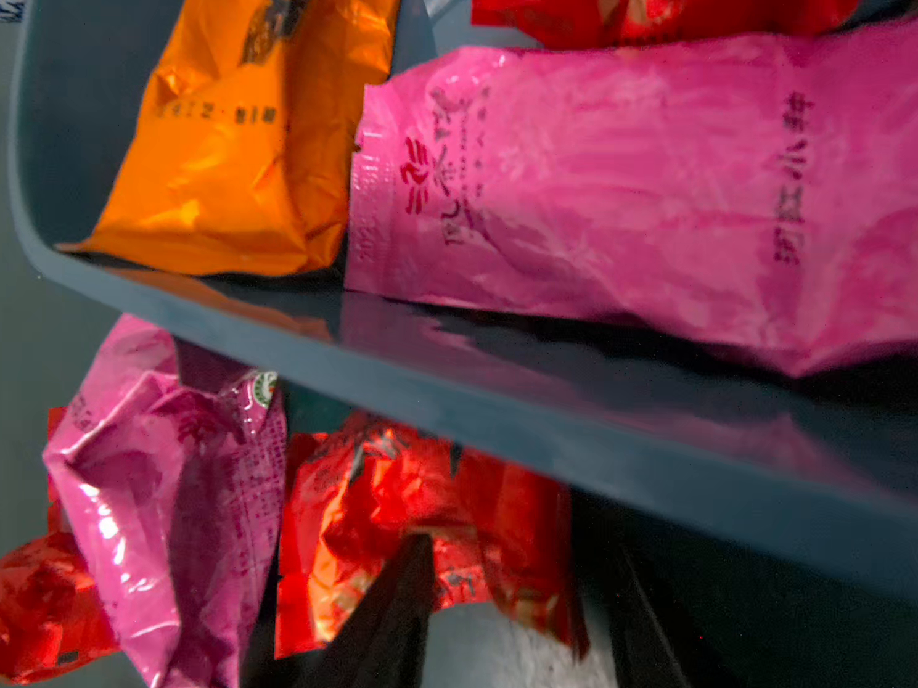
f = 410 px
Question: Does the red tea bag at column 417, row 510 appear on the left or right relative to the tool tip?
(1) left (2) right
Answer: 1

